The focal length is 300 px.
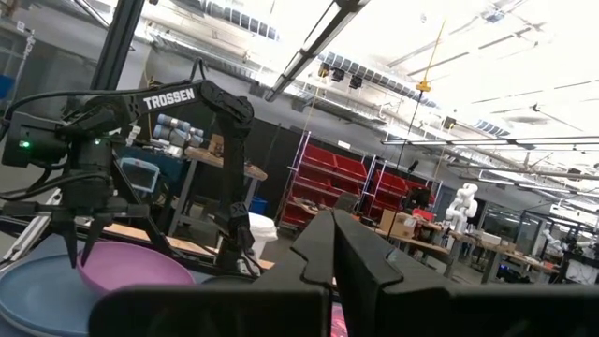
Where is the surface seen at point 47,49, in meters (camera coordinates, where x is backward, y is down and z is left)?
(-3.572, -1.443, 3.046)

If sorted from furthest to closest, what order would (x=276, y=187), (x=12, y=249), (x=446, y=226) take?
(x=276, y=187), (x=446, y=226), (x=12, y=249)

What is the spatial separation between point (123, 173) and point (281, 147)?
335.3cm

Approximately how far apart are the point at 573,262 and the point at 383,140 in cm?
283.0

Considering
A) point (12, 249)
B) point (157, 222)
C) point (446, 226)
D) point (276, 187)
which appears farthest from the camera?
point (276, 187)

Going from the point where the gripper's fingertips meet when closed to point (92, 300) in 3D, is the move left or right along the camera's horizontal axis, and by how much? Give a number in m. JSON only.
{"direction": "left", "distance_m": 0.320}

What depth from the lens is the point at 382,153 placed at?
4.804m

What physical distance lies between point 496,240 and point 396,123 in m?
2.154

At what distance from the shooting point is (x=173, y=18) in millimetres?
3890

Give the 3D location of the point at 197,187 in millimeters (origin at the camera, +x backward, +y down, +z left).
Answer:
(-2829, 168, 975)

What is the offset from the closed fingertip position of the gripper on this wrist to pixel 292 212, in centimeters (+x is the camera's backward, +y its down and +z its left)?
(-359.5, 51.1, 12.4)

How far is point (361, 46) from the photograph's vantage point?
3.737m

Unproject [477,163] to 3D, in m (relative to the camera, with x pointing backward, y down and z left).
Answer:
(-4.807, -0.104, -2.824)

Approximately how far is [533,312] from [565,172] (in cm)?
590.6

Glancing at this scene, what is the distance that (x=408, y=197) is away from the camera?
13.962 feet

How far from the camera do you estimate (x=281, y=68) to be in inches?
170.50

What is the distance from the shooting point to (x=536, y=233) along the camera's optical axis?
4043 millimetres

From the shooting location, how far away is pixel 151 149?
253.4 centimetres

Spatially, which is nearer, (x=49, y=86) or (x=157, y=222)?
(x=157, y=222)

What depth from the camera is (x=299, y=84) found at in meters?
4.495

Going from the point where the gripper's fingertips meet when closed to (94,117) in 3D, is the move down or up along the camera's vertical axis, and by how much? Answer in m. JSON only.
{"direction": "up", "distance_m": 0.099}

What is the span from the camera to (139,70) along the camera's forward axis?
4.017 metres

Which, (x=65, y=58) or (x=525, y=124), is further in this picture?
(x=525, y=124)

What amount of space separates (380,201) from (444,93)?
5.722ft

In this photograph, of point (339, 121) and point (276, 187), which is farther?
point (339, 121)

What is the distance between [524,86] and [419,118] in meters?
1.436

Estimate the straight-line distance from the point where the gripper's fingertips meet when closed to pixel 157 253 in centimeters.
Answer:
57.3
